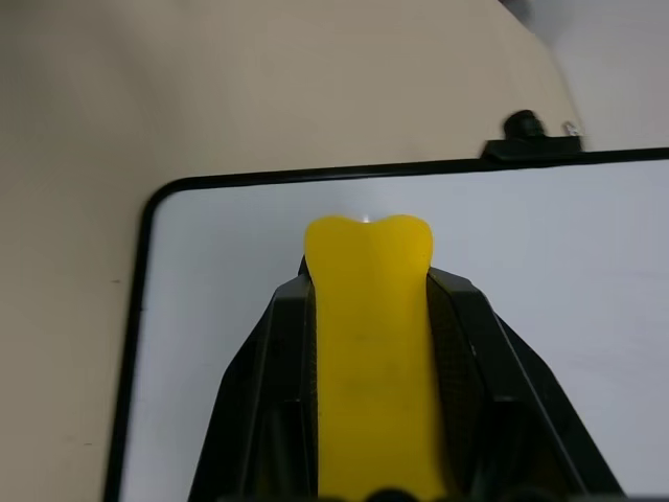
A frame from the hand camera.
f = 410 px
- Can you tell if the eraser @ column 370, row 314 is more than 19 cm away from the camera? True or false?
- False.
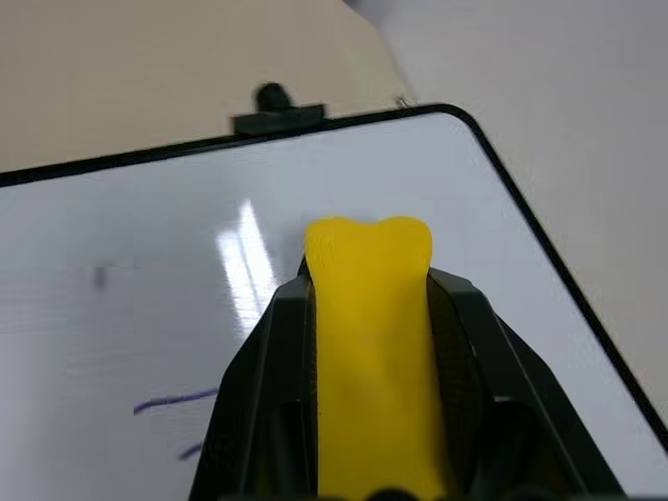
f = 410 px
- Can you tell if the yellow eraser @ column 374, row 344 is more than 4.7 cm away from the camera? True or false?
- True.
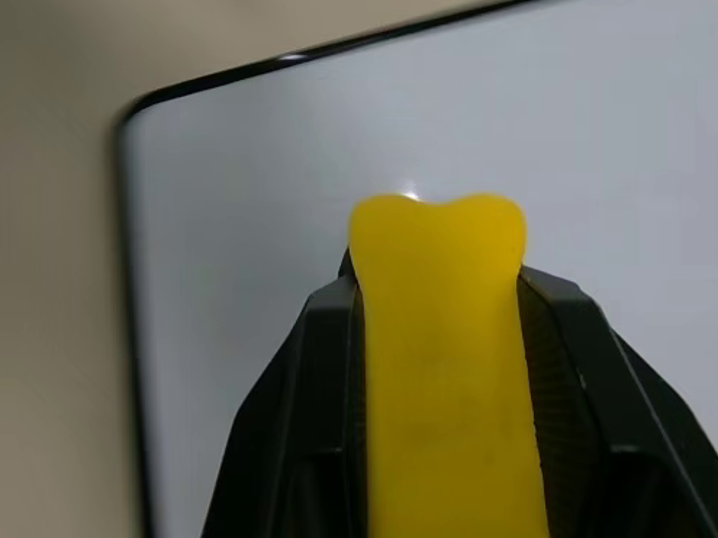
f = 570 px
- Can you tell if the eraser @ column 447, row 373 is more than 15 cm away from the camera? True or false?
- False.
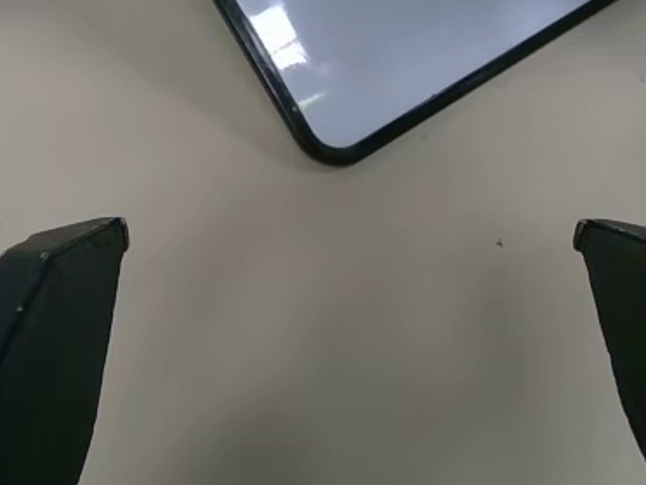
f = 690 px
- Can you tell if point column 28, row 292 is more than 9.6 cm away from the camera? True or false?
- False.
